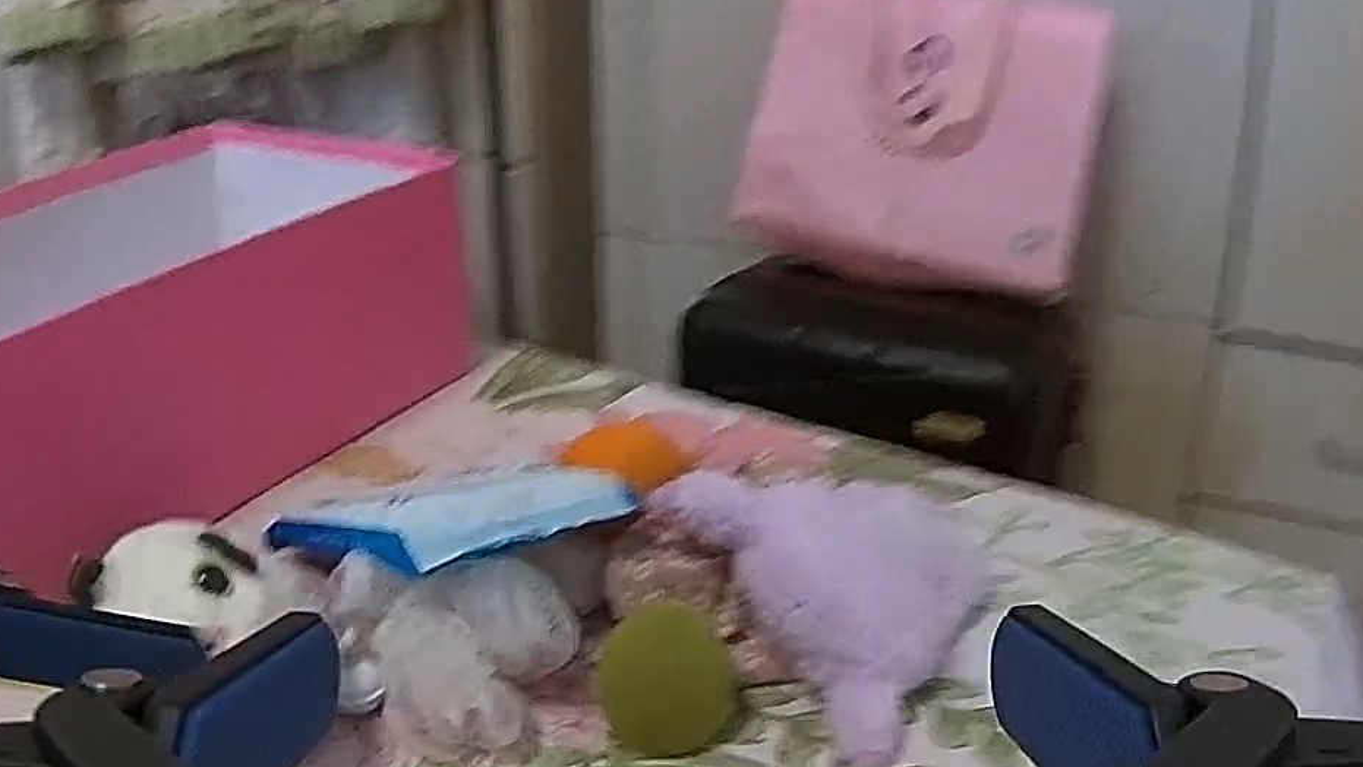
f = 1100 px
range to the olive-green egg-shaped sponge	30.3 cm
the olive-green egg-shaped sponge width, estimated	4.0 cm
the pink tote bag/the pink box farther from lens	The pink tote bag
